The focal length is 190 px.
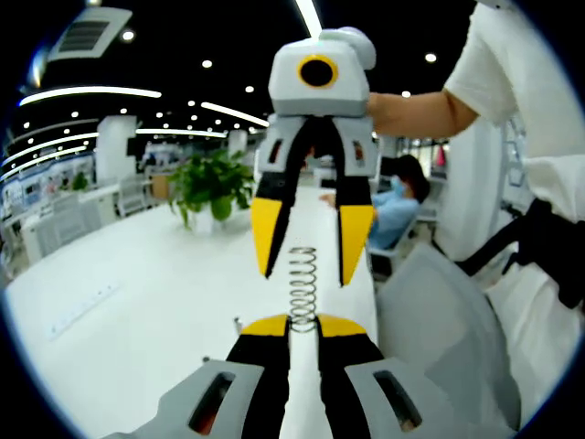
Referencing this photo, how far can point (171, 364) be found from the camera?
18.6 cm

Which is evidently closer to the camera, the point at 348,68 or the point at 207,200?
the point at 348,68

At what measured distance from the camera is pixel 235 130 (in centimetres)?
536.2

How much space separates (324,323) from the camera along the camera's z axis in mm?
91

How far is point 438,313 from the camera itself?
8.70 inches

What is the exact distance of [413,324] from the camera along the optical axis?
0.816 feet

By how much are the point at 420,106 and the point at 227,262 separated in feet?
1.80

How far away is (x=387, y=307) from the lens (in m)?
0.33

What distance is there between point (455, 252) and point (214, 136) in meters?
6.53

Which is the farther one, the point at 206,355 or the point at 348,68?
the point at 206,355

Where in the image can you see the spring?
(303, 288)

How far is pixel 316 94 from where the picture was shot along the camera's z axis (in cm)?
11.9

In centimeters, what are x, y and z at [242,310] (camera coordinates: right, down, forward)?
(-10.6, 16.5, 33.4)

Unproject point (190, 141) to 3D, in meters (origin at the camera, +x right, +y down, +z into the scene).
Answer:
(-3.370, -2.582, 5.002)

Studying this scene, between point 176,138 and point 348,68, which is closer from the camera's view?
point 348,68

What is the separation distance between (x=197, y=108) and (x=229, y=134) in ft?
4.63

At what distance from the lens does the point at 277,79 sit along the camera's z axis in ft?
0.36

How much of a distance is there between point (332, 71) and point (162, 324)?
0.42 m
